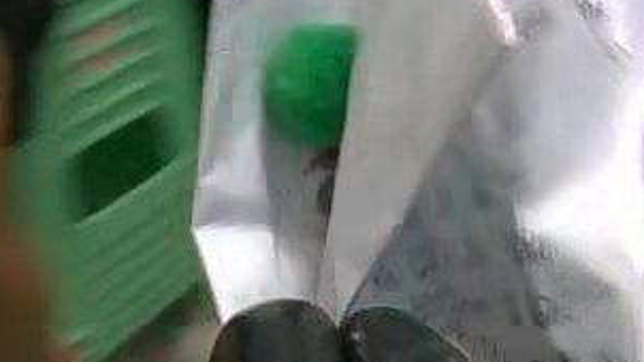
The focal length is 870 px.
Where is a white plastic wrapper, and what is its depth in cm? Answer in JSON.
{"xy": [572, 143], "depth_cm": 10.6}
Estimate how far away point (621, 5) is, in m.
0.106
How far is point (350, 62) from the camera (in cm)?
12.4
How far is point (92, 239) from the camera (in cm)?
91.6
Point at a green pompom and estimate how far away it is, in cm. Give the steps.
Pixel: (306, 79)
Opposite edges: (298, 141), (316, 25)
Apparent span = √((316 − 298)² + (141 − 25)²) = 117 px
Actual span ≈ 1.7 cm
Distance = focal length × actual span / apparent span = 870 × 1.7 / 117 = 12.6 cm
